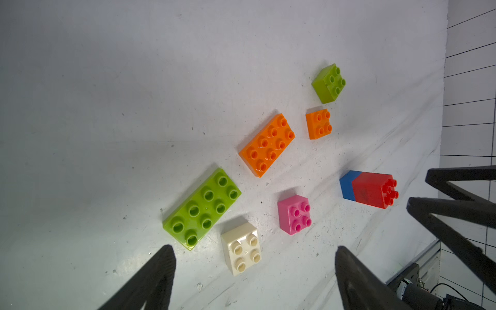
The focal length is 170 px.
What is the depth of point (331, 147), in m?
0.249
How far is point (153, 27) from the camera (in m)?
0.132
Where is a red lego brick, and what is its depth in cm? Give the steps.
Position in the image: (374, 186)
Opposite edges: (373, 205), (376, 173)
Size in the image = sqrt((376 - 373)**2 + (205 - 173)**2) = 32 px
True size ~ 4.1 cm
Depth = focal length * true size / size in the image = 170 * 4.1 / 32 = 21.8 cm
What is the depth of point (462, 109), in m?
0.497
